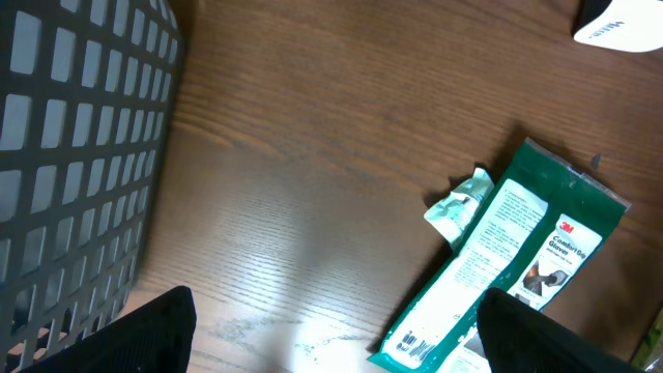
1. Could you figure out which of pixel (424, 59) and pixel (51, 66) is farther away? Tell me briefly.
Of pixel (424, 59) and pixel (51, 66), the one sitting further away is pixel (424, 59).
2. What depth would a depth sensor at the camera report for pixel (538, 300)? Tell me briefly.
Looking through the camera, pixel (538, 300) is about 35.9 centimetres away.
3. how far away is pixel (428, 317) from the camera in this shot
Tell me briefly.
The estimated depth of pixel (428, 317) from the camera is 37.3 centimetres.
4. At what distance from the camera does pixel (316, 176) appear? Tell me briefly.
The distance from the camera to pixel (316, 176) is 37.4 centimetres.
